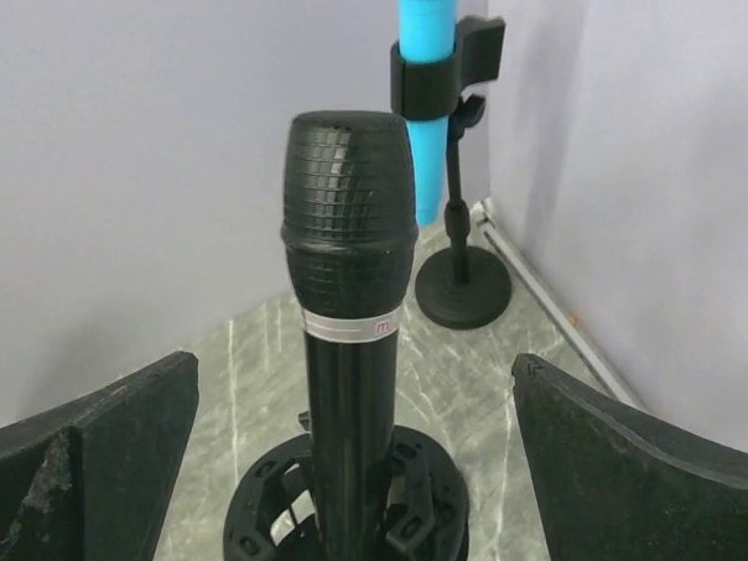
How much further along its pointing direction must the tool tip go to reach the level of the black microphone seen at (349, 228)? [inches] ~1.2 in.
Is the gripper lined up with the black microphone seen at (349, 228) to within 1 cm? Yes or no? No.
